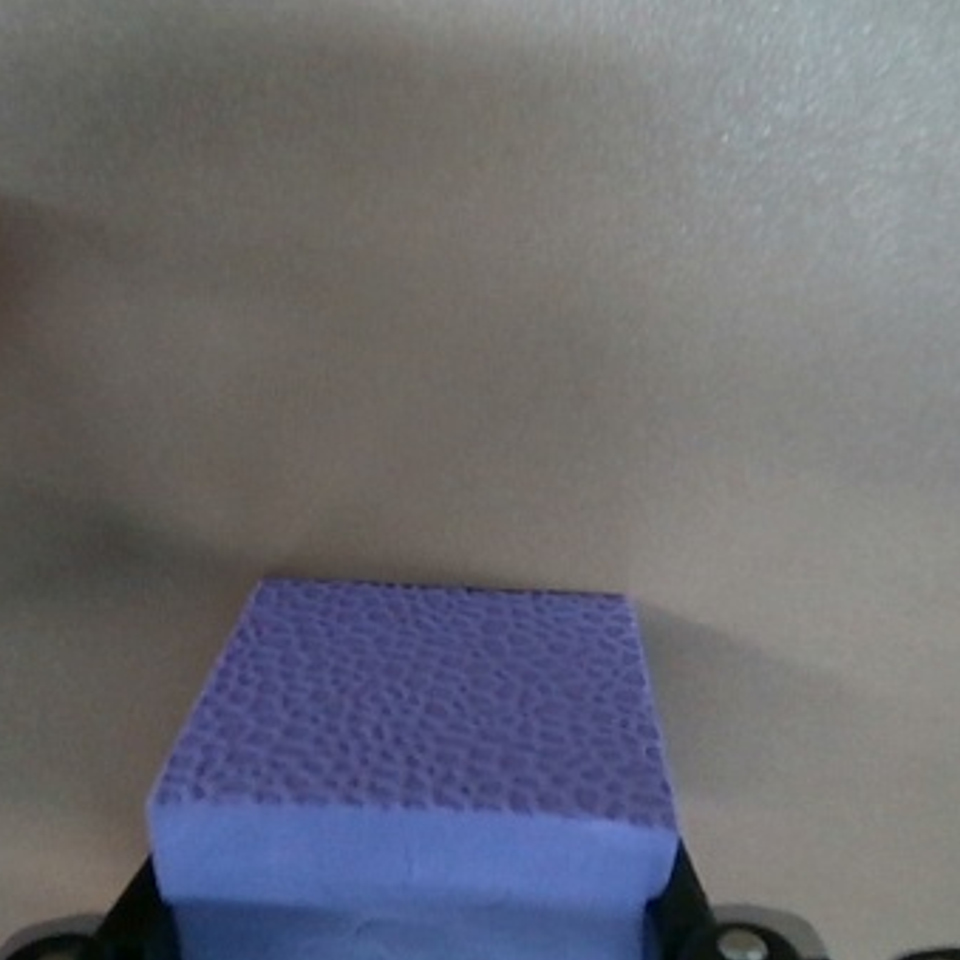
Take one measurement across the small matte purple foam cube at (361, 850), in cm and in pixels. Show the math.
Physical size ≈ 5.8 cm
Opposite edges: (154, 850), (675, 850)
Size in pixels = 675 − 154 = 521 px
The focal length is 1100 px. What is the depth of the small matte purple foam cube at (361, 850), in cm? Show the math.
Depth = focal length × physical size ÷ size in pixels = 1100 × 5.8 ÷ 521 = 12.2 cm
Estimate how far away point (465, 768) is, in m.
0.13
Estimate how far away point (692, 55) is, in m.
0.15
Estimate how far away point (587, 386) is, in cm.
16.5
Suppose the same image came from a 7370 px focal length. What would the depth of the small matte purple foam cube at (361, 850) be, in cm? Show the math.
Depth = focal length × physical size ÷ size in pixels = 7370 × 5.8 ÷ 521 = 82.0 cm
